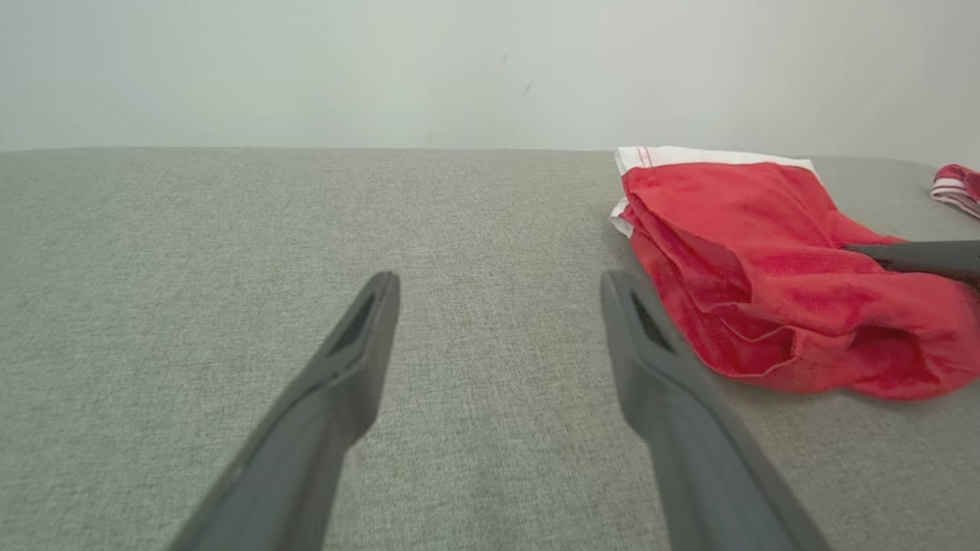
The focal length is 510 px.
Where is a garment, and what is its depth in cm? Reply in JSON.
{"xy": [800, 321], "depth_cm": 19.2}
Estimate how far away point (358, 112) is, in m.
0.576
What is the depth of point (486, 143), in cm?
62.6
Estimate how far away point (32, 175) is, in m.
0.317
